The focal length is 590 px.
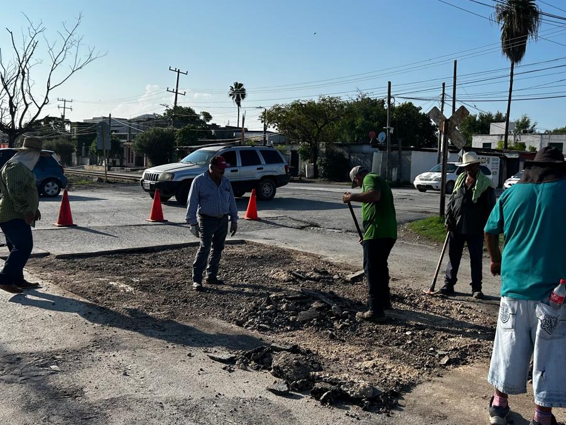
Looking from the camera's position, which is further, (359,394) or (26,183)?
(26,183)

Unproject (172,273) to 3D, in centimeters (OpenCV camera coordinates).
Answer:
(-161, 89, 883)

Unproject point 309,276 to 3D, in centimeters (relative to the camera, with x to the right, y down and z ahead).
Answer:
(38, 91, 850)

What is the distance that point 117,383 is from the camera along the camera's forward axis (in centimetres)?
469

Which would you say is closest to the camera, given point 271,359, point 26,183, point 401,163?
point 271,359

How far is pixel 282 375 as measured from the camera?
4.77 metres

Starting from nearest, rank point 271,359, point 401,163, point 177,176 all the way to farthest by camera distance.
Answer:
1. point 271,359
2. point 177,176
3. point 401,163

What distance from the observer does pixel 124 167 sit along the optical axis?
5877cm

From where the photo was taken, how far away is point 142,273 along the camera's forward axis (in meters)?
8.79

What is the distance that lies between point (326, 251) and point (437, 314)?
459 cm

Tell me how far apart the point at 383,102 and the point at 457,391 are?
193 feet

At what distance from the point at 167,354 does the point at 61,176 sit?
17056 mm

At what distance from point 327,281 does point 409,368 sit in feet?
10.8

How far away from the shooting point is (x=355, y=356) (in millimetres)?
5338

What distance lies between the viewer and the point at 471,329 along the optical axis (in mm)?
6122

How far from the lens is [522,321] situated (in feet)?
12.2

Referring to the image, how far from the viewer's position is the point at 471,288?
318 inches

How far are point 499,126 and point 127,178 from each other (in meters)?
51.2

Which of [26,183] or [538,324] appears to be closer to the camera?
[538,324]

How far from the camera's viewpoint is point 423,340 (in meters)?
5.76

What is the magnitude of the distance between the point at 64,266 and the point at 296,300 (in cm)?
424

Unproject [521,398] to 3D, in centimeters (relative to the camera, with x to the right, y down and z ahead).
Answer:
(180, 140, 438)

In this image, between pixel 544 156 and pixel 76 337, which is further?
pixel 76 337
